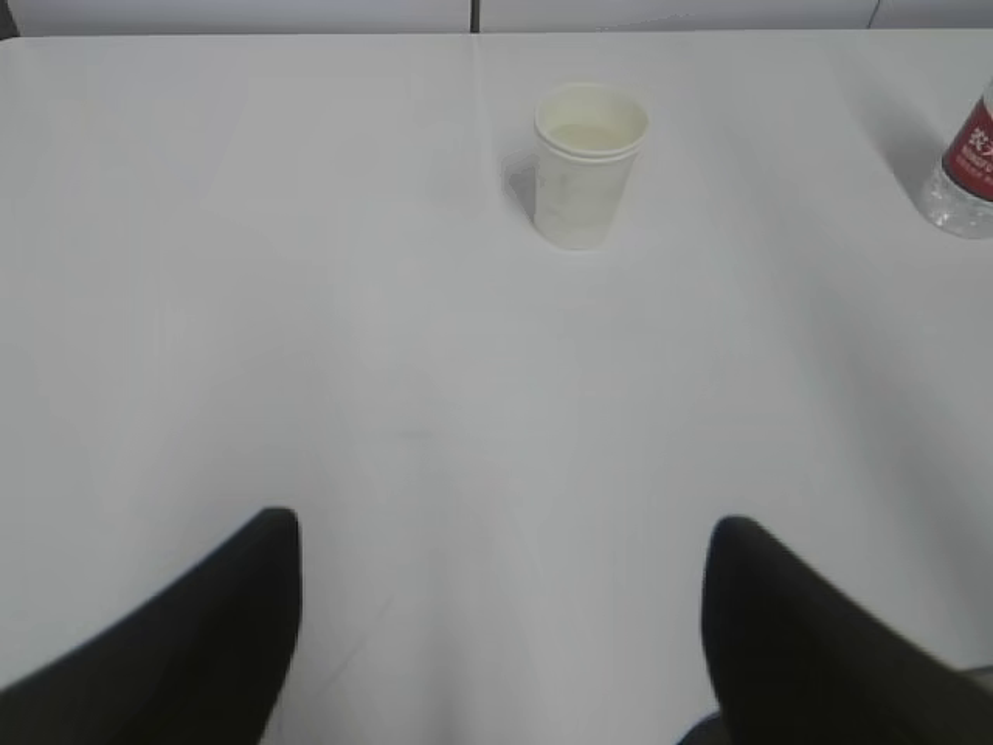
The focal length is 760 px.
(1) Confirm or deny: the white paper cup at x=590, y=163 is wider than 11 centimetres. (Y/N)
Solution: N
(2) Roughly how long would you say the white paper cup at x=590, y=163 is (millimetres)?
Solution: 101 millimetres
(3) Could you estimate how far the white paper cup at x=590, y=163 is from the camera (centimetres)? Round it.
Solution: 44 centimetres
